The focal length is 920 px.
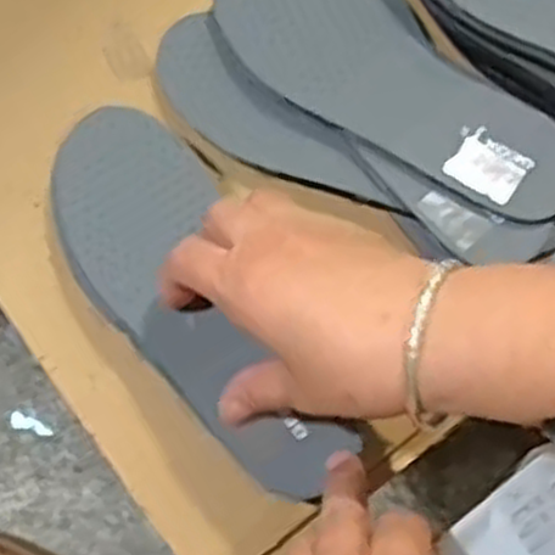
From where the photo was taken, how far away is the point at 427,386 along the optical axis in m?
0.315

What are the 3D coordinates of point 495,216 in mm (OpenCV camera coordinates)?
(98, -28, 424)

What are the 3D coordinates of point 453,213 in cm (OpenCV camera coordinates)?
(8.0, -2.9, 42.6)

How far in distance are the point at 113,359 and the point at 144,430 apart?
36 mm

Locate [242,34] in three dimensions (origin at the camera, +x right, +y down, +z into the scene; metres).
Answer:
(-0.017, -0.120, 0.448)

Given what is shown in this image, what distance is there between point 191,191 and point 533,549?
0.206m

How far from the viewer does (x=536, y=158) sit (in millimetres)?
430

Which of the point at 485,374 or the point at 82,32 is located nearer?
the point at 485,374

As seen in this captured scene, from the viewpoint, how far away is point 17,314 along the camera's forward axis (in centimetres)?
43.5

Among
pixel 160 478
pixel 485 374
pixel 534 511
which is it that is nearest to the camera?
pixel 485 374

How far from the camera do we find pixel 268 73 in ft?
1.461

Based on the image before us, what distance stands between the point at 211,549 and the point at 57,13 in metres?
0.285

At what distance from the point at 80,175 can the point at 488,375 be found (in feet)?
0.708

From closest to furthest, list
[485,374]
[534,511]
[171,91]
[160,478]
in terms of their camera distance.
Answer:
[485,374]
[534,511]
[160,478]
[171,91]

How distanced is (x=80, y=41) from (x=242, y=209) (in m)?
0.163

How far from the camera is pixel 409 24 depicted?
0.456 meters

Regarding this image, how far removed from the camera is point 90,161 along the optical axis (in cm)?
42.6

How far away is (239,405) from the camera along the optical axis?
1.266 feet

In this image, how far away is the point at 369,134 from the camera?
43.7cm

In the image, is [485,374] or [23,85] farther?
[23,85]

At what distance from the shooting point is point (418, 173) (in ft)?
1.417

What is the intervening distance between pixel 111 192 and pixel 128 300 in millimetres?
51
